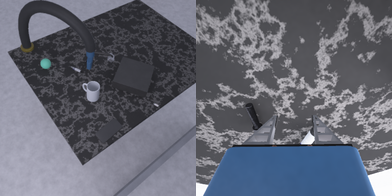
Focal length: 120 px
### Okay, how far behind the point at [237, 22] does the bolt @ [253, 117] sit?
Something like 6.4 centimetres.

### What distance is the marker @ [309, 137] from the camera at?
20.3 centimetres.

### If you measured straight from the bolt @ [253, 117] to the marker @ [309, 137] with a ruler, what would you get?
~10.0 centimetres

### I want to know how far the point at [372, 117] is from the camera.
I'd estimate 18.7 centimetres.

### depth of the point at [338, 117]
Estimated at 18.9 centimetres.

